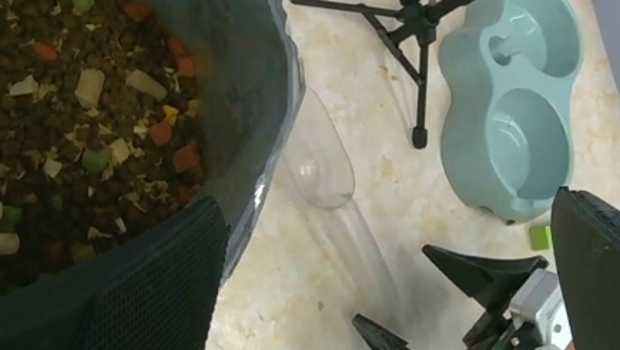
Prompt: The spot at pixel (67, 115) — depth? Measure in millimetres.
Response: 336

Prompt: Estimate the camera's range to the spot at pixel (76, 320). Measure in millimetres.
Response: 84

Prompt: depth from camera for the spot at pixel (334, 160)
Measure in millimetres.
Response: 566

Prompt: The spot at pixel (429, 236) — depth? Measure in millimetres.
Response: 602

